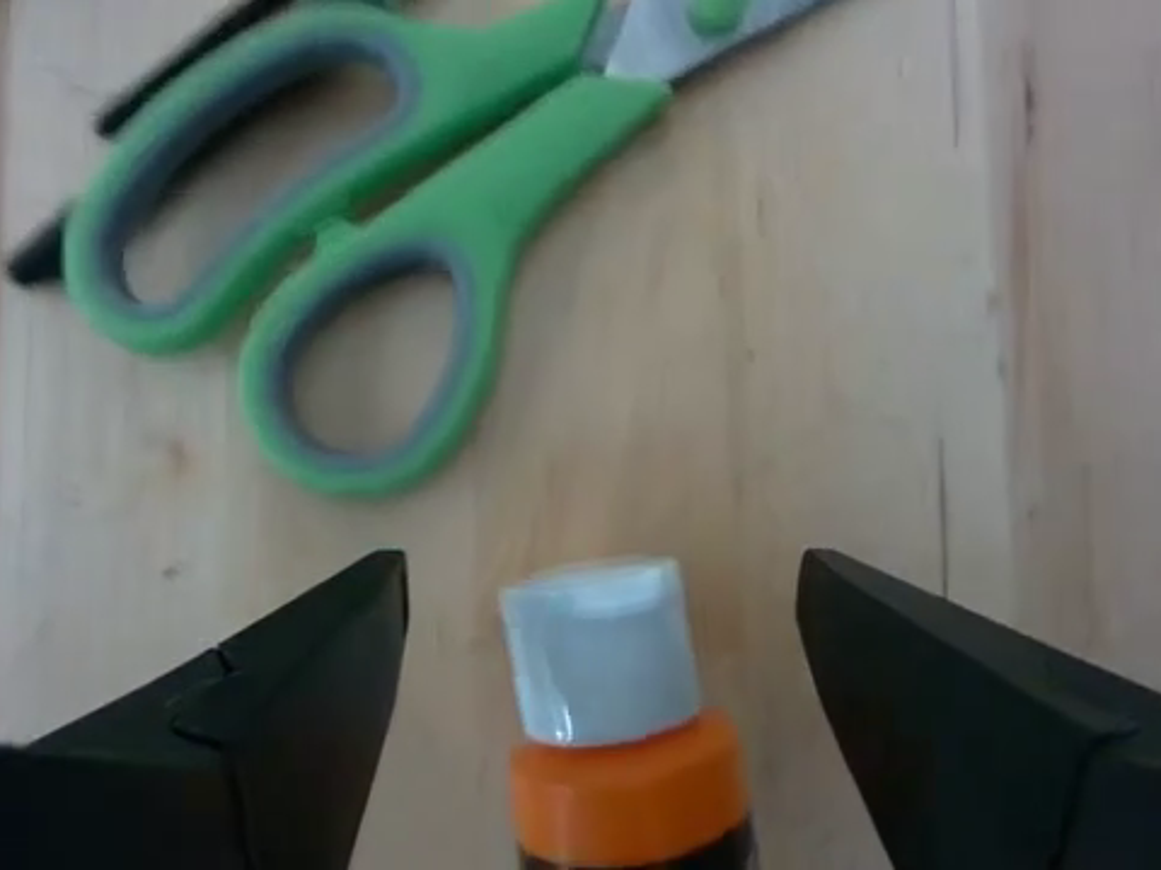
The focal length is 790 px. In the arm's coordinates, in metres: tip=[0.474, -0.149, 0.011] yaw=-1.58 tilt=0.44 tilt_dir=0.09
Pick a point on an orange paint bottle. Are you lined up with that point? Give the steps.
Orange paint bottle: pixel (620, 740)
Going straight down, the gripper lands at: (608, 578)
Offset right in the picture: about 0.001 m
Offset up in the picture: about -0.020 m
Picture right, in the arm's axes = (cos(yaw), sin(yaw)) = (cos(-1.58), sin(-1.58)) = (-0.009, -1.000)
Picture up, in the arm's axes = (-sin(yaw), cos(yaw)) = (1.000, -0.009)
Move = offset right * picture right + offset up * picture up = 0.001 * (-0.009, -1.000) + (-0.020) * (1.000, -0.009) = (-0.020, -0.001) m
Target = tip + move = (0.474, -0.149) + (-0.020, -0.001) = (0.454, -0.150) m
Distance to move = sqrt((-0.020)^2 + (-0.001)^2) = 0.02002 m
Lined up (within 0.02 m)? 0.02002 >= 0.02, so no
